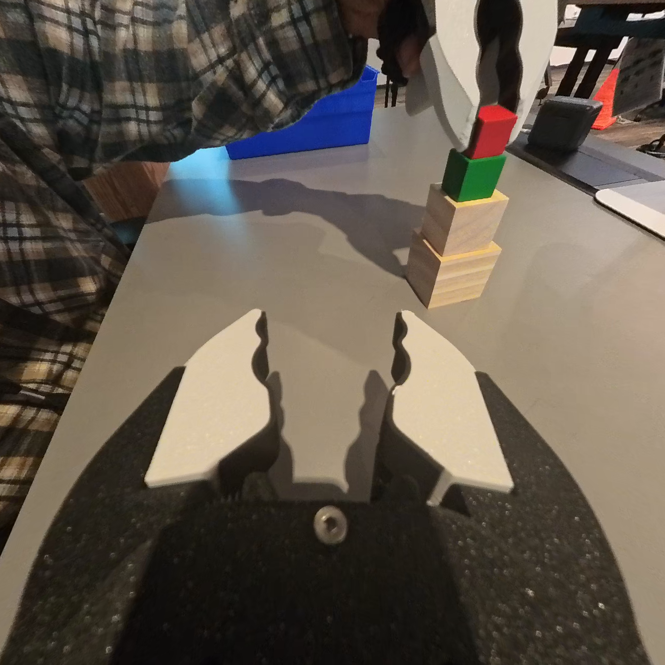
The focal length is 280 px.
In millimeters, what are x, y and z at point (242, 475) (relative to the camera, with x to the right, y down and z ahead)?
(-22, 34, 67)

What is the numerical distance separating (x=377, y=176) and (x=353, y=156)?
100 millimetres

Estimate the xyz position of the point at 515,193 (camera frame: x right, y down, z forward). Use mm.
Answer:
(247, -187, 377)

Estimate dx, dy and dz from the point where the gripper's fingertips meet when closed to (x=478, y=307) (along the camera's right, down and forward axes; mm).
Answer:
(130, -13, 103)

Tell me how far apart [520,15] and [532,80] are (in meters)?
0.031

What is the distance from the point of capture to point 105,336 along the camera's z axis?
24.9cm

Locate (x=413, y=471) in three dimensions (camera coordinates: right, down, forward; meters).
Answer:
(0.020, 0.034, 0.068)

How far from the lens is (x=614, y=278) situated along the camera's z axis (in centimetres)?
26.0

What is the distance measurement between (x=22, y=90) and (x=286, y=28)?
0.752 ft

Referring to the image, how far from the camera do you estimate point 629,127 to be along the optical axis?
2.684 meters

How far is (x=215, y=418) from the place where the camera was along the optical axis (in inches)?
2.86

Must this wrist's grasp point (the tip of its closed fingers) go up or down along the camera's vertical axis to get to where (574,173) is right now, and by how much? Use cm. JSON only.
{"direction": "up", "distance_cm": 22.3}

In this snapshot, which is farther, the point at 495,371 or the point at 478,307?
the point at 478,307

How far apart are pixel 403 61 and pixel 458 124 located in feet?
0.187

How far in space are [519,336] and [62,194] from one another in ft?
1.536

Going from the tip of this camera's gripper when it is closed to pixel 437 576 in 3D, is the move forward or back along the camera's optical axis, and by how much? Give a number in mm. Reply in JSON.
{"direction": "back", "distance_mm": 100}

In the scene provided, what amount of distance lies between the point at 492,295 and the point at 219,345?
246 millimetres

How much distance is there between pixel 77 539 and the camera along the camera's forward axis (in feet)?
0.164

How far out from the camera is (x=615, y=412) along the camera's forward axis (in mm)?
180

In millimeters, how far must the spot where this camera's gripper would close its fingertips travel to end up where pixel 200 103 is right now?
267

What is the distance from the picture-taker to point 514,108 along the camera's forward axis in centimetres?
15.7

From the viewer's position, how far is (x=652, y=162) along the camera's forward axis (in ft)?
1.362

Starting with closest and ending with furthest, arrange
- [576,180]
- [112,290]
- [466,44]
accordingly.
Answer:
[466,44], [112,290], [576,180]

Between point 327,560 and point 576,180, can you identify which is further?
point 576,180

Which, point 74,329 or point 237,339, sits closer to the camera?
point 237,339

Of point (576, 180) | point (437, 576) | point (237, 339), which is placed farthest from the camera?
point (576, 180)

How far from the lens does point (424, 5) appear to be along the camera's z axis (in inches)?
5.48
